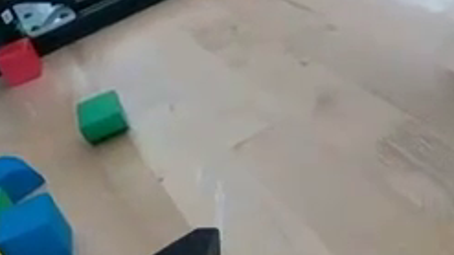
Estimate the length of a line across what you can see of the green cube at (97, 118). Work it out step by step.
Physical size ~ 3.0 cm
Edges: (80, 125), (121, 110)
Size in pixels = sqrt((121 - 80)**2 + (125 - 110)**2) = 44 px
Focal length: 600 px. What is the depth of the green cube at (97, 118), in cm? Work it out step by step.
Distance = focal length * physical size / size in pixels = 600 * 3.0 / 44 = 40.9 cm
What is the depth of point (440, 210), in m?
0.284
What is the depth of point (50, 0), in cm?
61.9
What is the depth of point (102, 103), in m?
0.421
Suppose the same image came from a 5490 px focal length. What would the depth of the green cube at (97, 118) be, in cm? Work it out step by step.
Distance = focal length * physical size / size in pixels = 5490 * 3.0 / 44 = 374.3 cm
